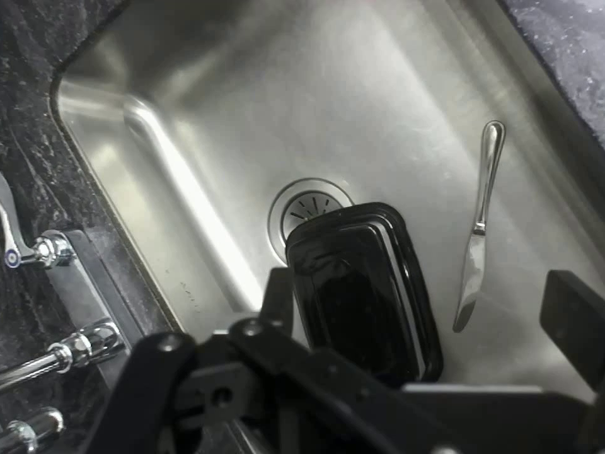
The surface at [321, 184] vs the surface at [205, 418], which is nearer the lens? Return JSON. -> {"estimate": "surface at [205, 418]"}
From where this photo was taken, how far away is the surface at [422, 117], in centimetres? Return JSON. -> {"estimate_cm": 49.0}
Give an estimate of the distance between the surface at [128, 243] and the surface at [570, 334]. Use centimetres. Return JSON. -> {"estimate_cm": 46.5}
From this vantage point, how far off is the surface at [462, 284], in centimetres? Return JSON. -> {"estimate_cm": 49.3}
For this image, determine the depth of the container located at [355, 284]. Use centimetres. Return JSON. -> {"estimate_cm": 50.4}
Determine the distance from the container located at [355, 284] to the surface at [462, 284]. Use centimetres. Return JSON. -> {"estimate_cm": 11.7}
